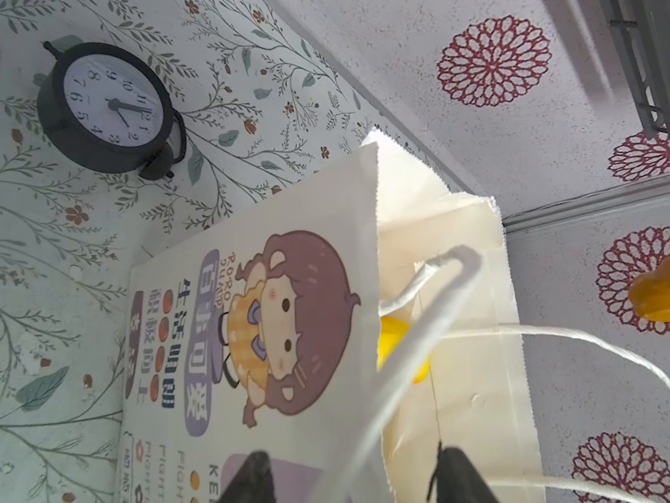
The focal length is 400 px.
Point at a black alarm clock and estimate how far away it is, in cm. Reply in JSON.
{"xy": [108, 116], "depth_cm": 31.6}
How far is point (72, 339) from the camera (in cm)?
29.3
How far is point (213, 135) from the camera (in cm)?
41.8
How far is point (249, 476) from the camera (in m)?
0.082
